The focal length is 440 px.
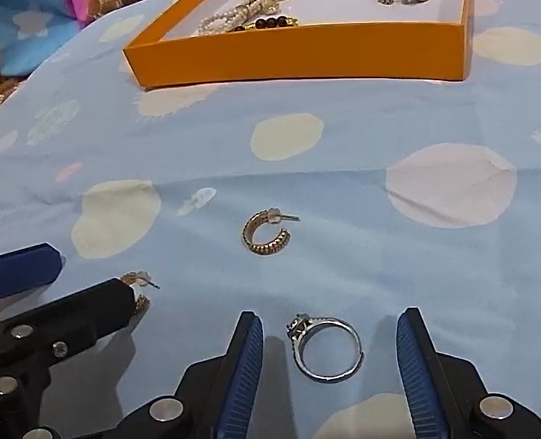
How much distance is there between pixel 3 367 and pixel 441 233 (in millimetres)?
143

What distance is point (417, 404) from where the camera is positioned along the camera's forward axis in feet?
0.287

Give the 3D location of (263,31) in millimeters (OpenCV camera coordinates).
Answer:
(-6, -97, 215)

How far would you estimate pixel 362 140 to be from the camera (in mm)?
184

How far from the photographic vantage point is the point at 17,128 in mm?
330

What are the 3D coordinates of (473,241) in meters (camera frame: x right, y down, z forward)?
(0.067, 0.008, 0.136)

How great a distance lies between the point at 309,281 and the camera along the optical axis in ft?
0.483

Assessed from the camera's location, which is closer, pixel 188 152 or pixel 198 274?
pixel 198 274

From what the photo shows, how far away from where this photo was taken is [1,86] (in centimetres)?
57.4

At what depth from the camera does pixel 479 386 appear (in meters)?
0.080

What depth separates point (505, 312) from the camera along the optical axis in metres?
0.117

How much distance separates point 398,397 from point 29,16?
71.6 centimetres

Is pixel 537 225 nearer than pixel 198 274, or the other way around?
pixel 537 225

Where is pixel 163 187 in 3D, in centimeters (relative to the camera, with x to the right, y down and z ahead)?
(-5.0, -1.5, 20.4)

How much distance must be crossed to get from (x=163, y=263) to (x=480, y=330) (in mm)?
119

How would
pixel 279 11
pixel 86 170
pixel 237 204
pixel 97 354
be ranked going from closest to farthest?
pixel 97 354 < pixel 237 204 < pixel 86 170 < pixel 279 11

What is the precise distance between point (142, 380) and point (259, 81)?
17.0 cm

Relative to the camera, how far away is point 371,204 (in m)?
0.160

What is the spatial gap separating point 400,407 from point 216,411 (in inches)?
2.24

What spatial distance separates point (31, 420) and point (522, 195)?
0.556 ft

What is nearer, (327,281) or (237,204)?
(327,281)

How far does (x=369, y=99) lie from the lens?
0.661 feet

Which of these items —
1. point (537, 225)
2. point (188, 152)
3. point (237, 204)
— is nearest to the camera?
point (537, 225)
